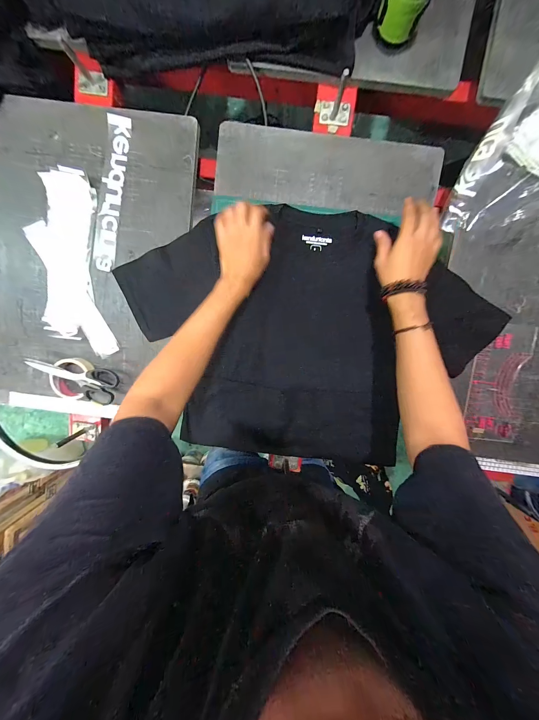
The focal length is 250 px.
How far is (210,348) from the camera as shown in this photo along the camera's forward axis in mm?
413

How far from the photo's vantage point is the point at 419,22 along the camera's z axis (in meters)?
0.456

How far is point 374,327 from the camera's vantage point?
0.542 metres

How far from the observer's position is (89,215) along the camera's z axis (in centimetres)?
52.4

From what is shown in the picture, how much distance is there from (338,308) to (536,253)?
0.421 meters

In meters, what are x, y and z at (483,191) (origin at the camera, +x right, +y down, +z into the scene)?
(0.425, -0.335, 0.494)

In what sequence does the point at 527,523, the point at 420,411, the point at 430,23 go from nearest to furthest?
the point at 420,411, the point at 430,23, the point at 527,523

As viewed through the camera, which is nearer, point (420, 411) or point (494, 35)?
point (420, 411)

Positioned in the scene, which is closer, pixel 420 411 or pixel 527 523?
pixel 420 411

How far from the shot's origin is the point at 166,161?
506mm

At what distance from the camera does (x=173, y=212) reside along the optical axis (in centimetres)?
52.0

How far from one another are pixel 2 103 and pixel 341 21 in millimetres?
681

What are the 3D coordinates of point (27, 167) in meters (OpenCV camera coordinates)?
(-0.503, -0.401, 0.516)

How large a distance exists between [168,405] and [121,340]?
0.303 meters

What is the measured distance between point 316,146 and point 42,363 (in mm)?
736

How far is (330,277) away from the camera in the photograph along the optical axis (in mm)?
531

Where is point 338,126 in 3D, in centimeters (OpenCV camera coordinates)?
(14.3, -48.1, 51.1)

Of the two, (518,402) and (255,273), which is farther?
(518,402)

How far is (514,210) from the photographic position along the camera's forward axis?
1.520ft

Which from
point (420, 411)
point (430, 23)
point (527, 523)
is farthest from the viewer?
point (527, 523)

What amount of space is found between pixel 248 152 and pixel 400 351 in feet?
1.604

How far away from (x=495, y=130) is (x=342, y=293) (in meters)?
0.393

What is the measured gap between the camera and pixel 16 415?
1.555m
